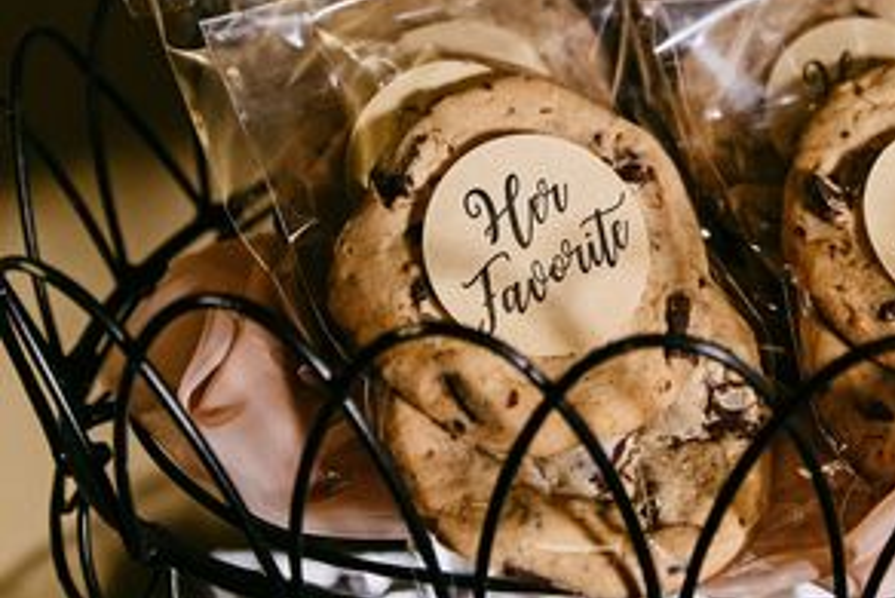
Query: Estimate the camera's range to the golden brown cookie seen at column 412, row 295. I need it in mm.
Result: The golden brown cookie seen at column 412, row 295 sits about 556 mm away.
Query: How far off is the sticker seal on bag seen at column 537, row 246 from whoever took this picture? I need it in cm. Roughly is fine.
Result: The depth is 56 cm.
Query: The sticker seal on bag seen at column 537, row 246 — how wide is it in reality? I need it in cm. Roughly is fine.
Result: Just about 5 cm.
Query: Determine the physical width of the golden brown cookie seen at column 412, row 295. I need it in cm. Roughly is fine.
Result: I'd say 7 cm.
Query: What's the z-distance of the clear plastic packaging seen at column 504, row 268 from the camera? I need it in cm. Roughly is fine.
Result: I'd say 56 cm.
